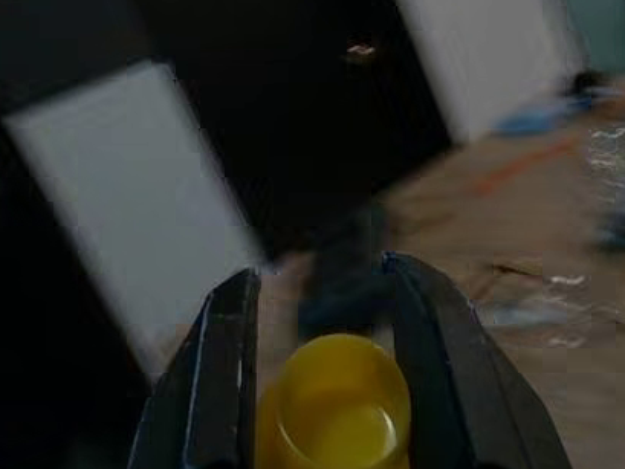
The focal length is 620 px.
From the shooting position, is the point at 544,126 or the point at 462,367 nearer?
the point at 462,367

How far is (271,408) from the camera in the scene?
9.2 cm

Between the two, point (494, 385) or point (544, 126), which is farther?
point (544, 126)

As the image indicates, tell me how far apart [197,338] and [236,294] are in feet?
0.04

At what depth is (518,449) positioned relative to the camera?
71 millimetres

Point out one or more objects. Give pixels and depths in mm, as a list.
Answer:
- small yellow cap (338, 436): 90 mm

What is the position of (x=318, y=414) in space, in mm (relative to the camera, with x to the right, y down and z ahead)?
(1, 26, 92)

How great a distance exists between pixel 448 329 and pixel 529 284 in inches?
16.80

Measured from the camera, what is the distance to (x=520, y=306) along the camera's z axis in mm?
462

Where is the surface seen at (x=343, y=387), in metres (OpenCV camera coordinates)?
(0.004, 0.022, 0.092)

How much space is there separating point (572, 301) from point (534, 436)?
39.8cm

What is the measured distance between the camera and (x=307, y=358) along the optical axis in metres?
0.10

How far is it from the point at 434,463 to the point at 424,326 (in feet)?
0.06

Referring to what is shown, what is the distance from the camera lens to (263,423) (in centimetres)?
9.1

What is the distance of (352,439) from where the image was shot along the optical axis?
89 millimetres

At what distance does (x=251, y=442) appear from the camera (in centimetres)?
7.5

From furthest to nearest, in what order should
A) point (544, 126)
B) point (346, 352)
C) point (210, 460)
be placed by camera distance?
point (544, 126) → point (346, 352) → point (210, 460)

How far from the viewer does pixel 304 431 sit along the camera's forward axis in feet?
0.30
